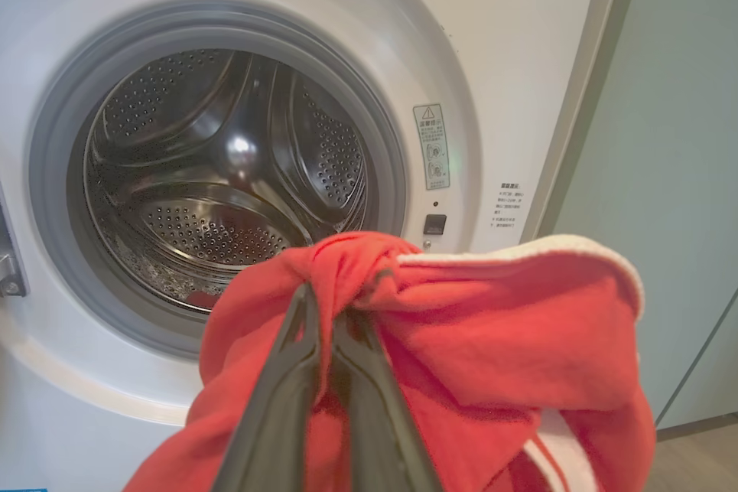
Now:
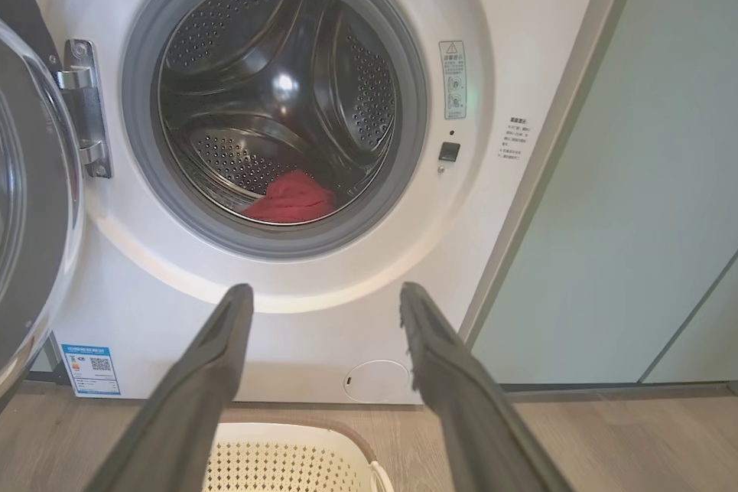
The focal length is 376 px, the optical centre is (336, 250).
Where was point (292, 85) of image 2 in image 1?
[249, 147]
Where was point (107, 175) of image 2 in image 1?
[21, 292]
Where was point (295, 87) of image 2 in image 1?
[252, 150]
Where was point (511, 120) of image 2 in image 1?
[501, 186]
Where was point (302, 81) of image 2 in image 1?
[259, 143]
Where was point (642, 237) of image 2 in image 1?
[645, 288]
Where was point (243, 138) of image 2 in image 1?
[199, 207]
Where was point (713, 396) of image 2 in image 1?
[721, 427]
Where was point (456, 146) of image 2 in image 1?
[442, 218]
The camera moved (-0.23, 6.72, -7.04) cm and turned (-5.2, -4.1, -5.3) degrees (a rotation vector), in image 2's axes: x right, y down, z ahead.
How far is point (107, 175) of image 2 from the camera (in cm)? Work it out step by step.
In image 1: (21, 292)
Lens distortion: too large to triangulate
Depth by eye ≈ 42.4 cm
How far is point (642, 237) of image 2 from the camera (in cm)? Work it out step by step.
In image 1: (645, 288)
Lens distortion: too large to triangulate
Depth by eye ≈ 53.8 cm
